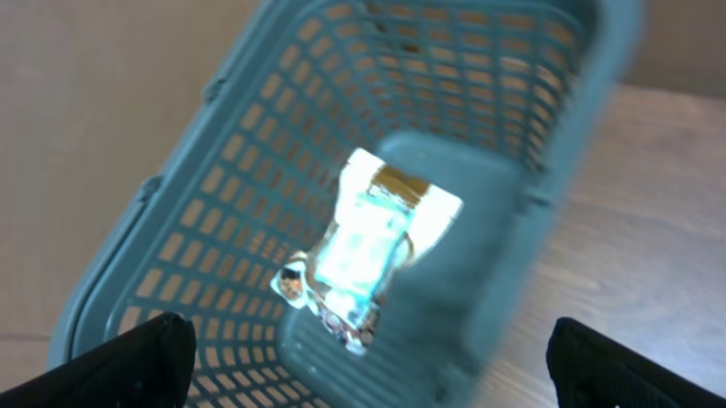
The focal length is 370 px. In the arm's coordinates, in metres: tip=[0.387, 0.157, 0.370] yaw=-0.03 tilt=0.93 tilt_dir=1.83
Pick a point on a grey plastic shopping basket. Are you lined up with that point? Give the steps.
Grey plastic shopping basket: pixel (452, 84)
Going straight down, the gripper lands at: (479, 362)
Offset right in the image ≈ 0.014 m, ignoring height (the point only appears left of the landing spot because of the viewpoint)
Offset up in the image ≈ 0.268 m
Image right, in the arm's axes = (cos(yaw), sin(yaw)) = (cos(-0.03), sin(-0.03)) = (1.000, -0.030)
Image up, in the arm's axes = (-sin(yaw), cos(yaw)) = (0.030, 1.000)
Move = offset right × image right + offset up × image up = 0.014 × (1.000, -0.030) + 0.268 × (0.030, 1.000) = (0.022, 0.268) m
Target = tip + move = (0.387, 0.157) + (0.022, 0.268) = (0.409, 0.425) m
Distance to move = √(0.022² + 0.268²) = 0.269 m
Lined up (within 0.02 m)? 0.269 ≥ 0.02, so no
